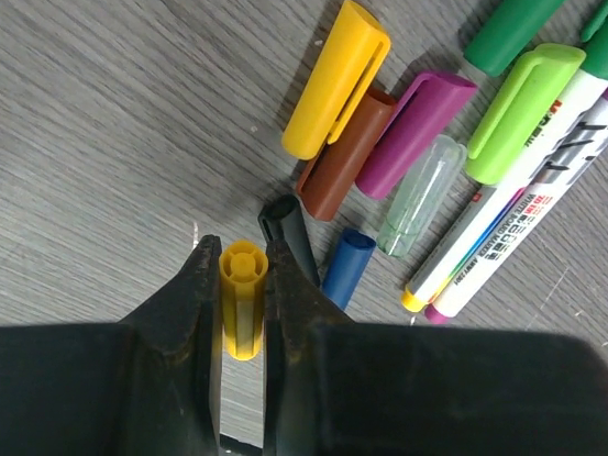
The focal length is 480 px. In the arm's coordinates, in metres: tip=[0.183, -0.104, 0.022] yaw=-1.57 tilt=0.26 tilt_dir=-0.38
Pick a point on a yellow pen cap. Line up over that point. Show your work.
Yellow pen cap: at (355, 48)
Going straight down, the gripper lands at: (235, 224)
Offset right in the image: about 0.029 m
Offset up in the image: about 0.065 m
Image right, in the arm's axes = (cos(yaw), sin(yaw)) = (cos(-1.57), sin(-1.57)) = (0.001, -1.000)
Image up, in the arm's axes = (-sin(yaw), cos(yaw)) = (1.000, 0.001)
Move = offset right * image right + offset up * image up = 0.029 * (0.001, -1.000) + 0.065 * (1.000, 0.001) = (0.065, -0.029) m
New position = tip + move = (0.183, -0.104) + (0.065, -0.029) = (0.248, -0.133) m
Length of the move = sqrt(0.065^2 + (-0.029)^2) = 0.071 m
Lined up before the move (within 0.02 m)? 0.071 >= 0.02, so no
